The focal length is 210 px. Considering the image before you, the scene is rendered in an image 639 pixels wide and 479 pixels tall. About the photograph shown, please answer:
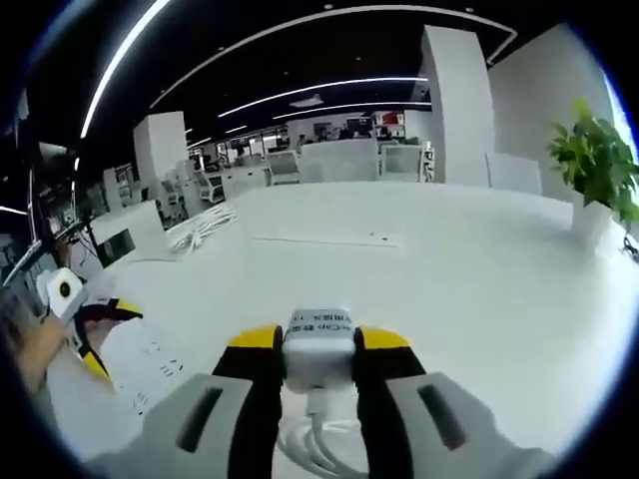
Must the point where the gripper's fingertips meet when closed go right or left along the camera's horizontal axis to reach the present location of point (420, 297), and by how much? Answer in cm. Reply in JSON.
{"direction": "right", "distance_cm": 11.2}

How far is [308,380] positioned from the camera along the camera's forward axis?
3.41 inches

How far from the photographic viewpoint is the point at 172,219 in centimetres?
335.9

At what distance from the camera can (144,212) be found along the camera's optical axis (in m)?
1.555

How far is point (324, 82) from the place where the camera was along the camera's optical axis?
11.854ft

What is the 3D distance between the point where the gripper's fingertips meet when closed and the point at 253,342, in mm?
59

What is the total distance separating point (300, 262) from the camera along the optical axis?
336 millimetres

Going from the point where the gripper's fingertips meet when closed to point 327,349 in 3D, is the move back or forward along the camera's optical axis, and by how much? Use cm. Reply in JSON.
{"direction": "back", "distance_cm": 4.5}

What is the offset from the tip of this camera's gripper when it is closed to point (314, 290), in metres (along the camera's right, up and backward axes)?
(-0.018, -0.015, -0.141)

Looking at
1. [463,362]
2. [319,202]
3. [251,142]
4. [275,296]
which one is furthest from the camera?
[251,142]

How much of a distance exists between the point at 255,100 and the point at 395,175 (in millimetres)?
3907

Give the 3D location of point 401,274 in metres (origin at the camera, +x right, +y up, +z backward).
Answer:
(0.115, -0.053, -0.273)

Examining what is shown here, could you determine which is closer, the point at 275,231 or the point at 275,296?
the point at 275,296

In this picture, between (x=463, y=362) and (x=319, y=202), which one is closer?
(x=463, y=362)

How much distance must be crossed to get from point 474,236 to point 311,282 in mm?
337

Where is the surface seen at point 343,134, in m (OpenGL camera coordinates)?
(0.569, 2.334, -4.370)

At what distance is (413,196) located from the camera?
24.62 inches

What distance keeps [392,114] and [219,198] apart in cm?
400.9

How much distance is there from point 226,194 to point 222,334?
295.1cm

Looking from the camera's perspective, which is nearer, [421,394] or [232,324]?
[421,394]

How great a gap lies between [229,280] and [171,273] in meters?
0.155

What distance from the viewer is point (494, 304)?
18.5cm

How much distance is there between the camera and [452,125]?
71.19 inches

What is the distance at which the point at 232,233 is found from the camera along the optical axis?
50.0cm

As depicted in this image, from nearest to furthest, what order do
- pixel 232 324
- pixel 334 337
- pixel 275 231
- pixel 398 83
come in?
1. pixel 334 337
2. pixel 232 324
3. pixel 275 231
4. pixel 398 83

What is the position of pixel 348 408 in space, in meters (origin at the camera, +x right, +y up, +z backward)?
(0.023, -0.133, -0.122)

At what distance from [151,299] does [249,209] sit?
484 millimetres
